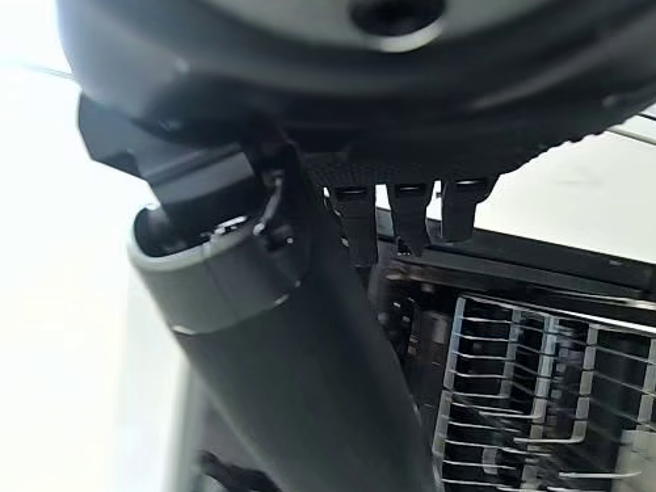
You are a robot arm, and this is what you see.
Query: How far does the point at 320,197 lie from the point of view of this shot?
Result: 6.7 cm
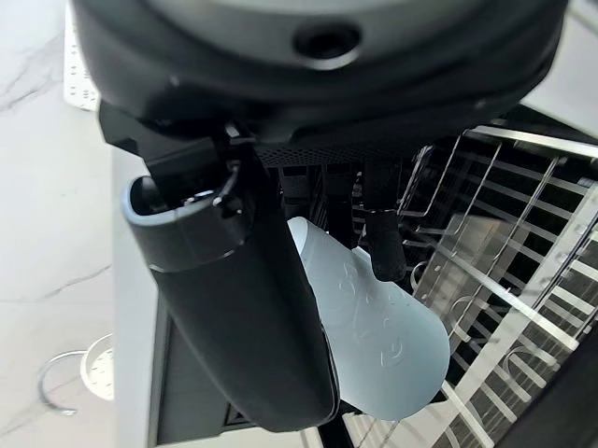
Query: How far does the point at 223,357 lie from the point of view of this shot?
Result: 7.2 cm
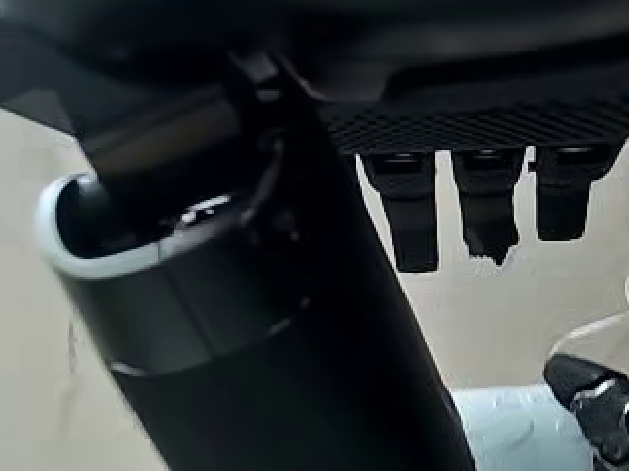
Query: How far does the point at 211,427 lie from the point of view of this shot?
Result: 6.7 cm
